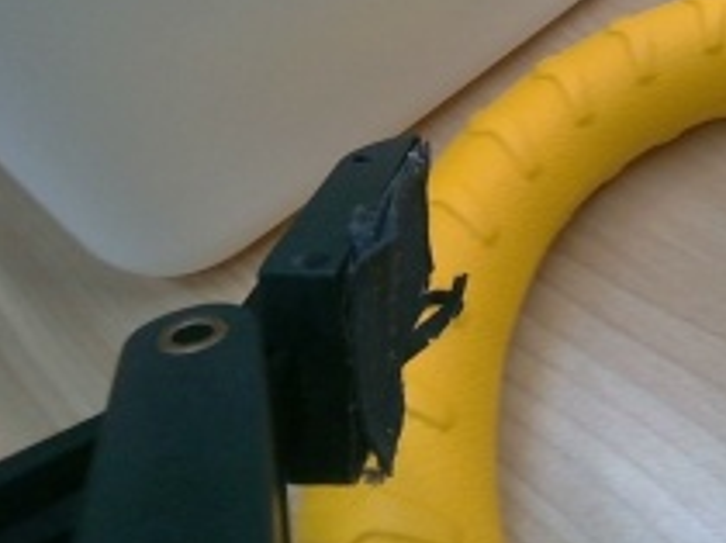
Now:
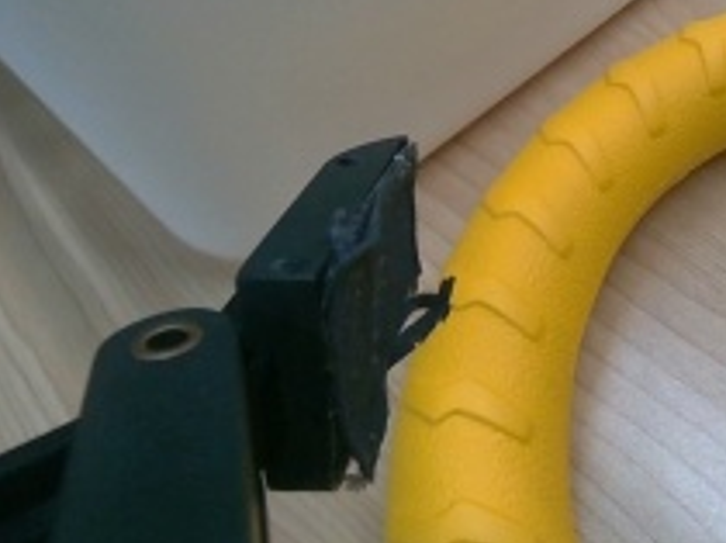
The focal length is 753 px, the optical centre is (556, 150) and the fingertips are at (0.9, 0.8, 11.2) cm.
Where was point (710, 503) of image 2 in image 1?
[650, 495]
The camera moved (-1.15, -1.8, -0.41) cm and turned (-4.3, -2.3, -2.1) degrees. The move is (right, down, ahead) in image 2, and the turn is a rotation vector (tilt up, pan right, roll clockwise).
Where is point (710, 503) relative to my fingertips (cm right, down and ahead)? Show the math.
In image 1: (650, 495)
Lens distortion: small
With the camera's turn undone = (650, 495) rotated by (4.3, 2.3, 2.1) degrees = (666, 434)
Disparity in y = 434 - 503 = -69 px
Pixels from centre = 434 - 150 = 284 px
Depth = (focal length * move down - pixels from centre * move ahead) / disparity = (753 * (-1.8) - 284 * (-0.41)) / (-69) = (-1355.4 - (-116.44)) / (-69) = -1238.96 / (-69) = 18.0 cm
Right of the camera = (x - centre x) * depth / focal length = (710 - 556) * 18.0 / 753 = 3.7 cm
Down from the camera = (y - centre y) * depth / focal length = (503 - 150) * 18.0 / 753 = 8.4 cm
From the fingertips = (right, down, depth) - fingertips = (3.7, 8.4, 18.0) - (0.9, 0.8, 11.2) = (2.8, 7.6, 6.8) cm
Between the fingers? no
